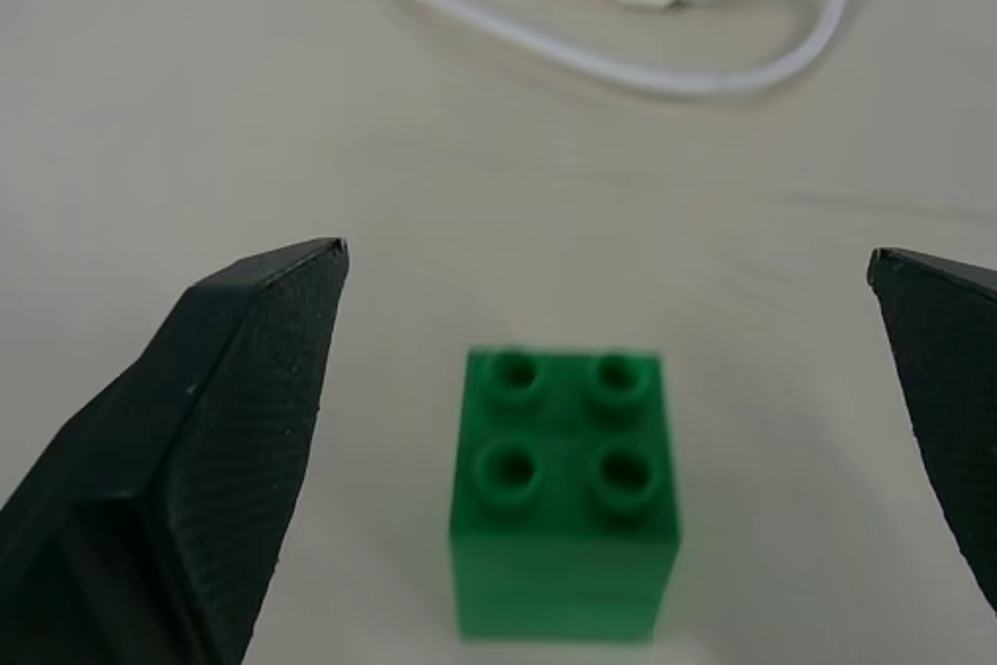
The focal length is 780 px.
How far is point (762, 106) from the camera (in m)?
0.249
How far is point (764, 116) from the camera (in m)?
0.245
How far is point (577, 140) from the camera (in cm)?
23.7
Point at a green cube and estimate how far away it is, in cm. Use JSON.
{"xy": [568, 491], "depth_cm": 11.1}
